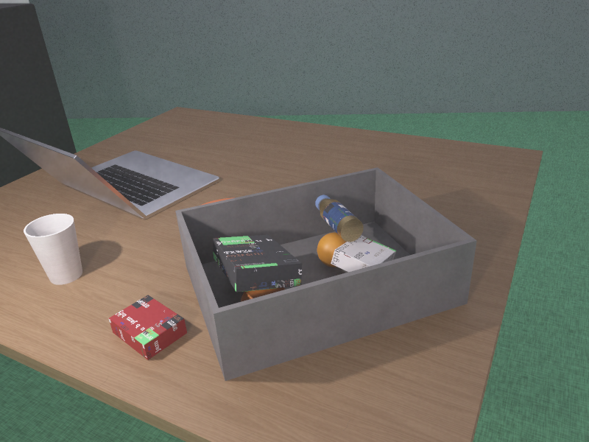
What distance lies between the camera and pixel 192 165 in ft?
4.444

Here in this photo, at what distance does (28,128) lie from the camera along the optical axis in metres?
1.738

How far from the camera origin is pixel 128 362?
733mm

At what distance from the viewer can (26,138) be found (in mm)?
1033

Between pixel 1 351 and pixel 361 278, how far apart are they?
1.912ft

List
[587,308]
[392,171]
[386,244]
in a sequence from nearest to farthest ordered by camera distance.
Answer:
[386,244] → [392,171] → [587,308]

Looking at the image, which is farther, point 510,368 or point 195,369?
point 510,368

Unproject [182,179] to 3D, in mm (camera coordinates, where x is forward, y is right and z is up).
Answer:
(1250, -280, 104)

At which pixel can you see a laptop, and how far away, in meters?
(124,172), 1.303 meters

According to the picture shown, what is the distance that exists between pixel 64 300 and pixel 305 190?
470 millimetres

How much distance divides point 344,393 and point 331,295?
0.129 metres

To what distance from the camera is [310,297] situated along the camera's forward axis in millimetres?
678

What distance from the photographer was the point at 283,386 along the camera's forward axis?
0.678 metres

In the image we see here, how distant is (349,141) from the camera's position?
144.4 cm

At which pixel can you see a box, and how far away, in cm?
[361,254], 81.6 cm

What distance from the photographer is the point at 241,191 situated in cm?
120.3

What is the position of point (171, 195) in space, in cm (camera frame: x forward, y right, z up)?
(117.4, -28.9, 6.0)

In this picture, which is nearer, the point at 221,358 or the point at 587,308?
the point at 221,358

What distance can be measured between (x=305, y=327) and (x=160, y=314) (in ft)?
0.767
